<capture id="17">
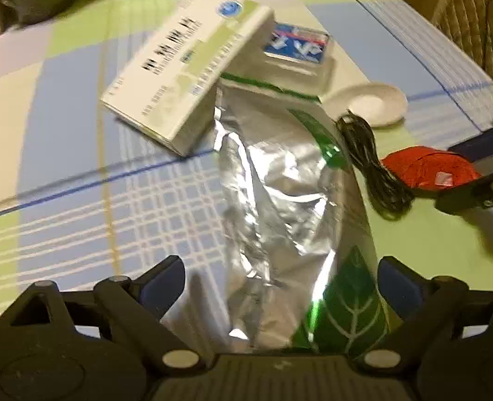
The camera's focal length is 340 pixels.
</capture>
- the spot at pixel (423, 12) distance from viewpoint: 75.6 centimetres.
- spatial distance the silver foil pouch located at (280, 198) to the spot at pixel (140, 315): 7.4 centimetres.
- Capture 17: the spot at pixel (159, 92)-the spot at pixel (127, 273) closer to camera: The spot at pixel (127, 273).
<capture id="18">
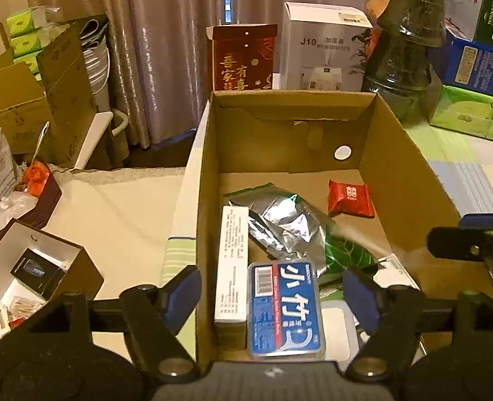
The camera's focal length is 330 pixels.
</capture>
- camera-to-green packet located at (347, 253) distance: 30.8 centimetres.
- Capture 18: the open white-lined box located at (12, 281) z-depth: 61.6 centimetres.
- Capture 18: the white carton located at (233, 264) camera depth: 27.9 centimetres.
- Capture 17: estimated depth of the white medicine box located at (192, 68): 21.3 centimetres.
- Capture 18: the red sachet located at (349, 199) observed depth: 39.7 centimetres.
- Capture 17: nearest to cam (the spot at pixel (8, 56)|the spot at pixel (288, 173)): The spot at pixel (288, 173).
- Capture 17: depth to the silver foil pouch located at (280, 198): 13.5 centimetres.
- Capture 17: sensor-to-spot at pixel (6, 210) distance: 19.8 centimetres.
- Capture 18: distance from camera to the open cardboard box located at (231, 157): 44.9 centimetres.
